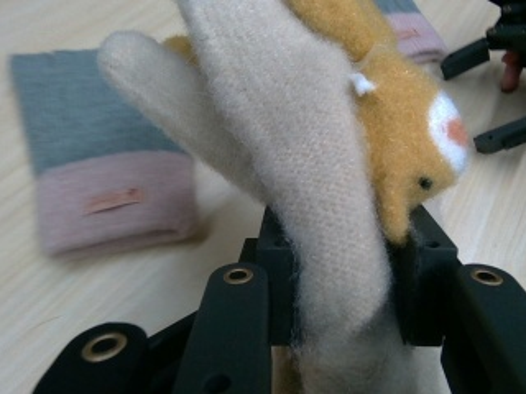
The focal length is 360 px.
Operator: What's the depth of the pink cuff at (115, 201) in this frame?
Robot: Maybe 19.0 cm.
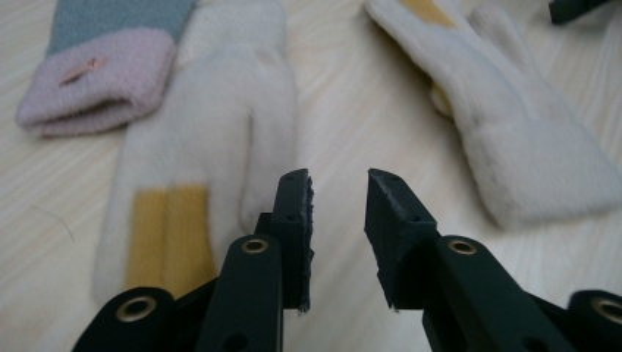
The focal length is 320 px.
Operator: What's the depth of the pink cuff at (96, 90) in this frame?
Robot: Maybe 16.6 cm.
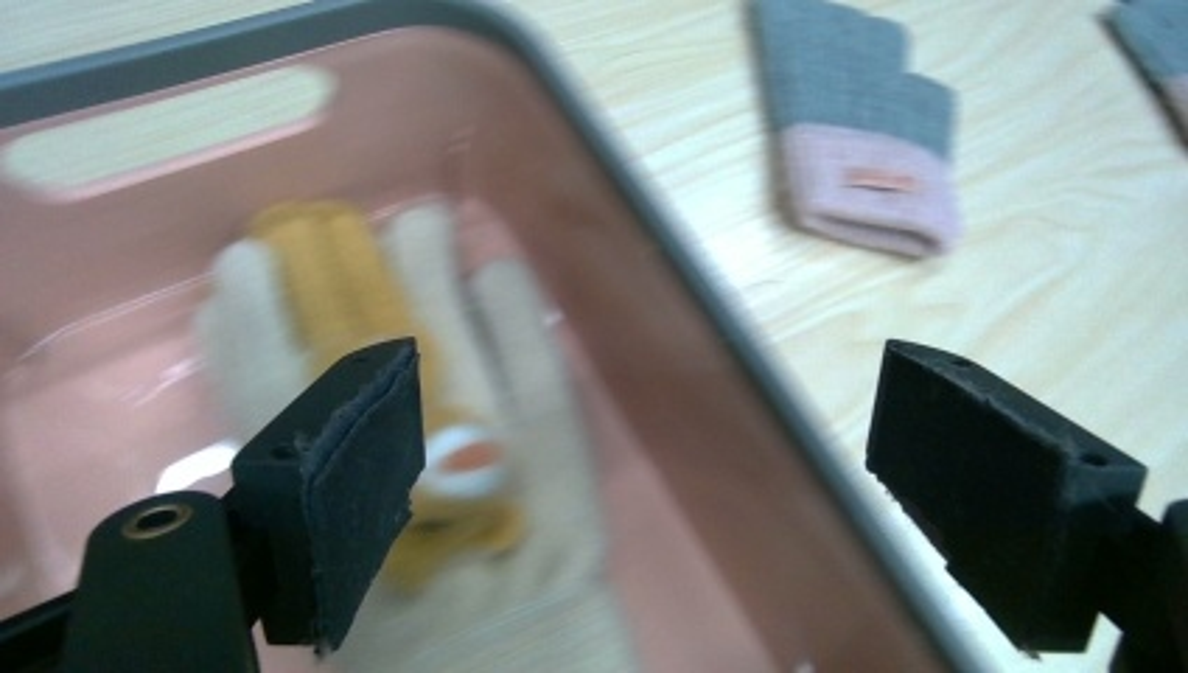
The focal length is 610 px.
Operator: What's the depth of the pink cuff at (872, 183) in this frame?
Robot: Maybe 26.6 cm.
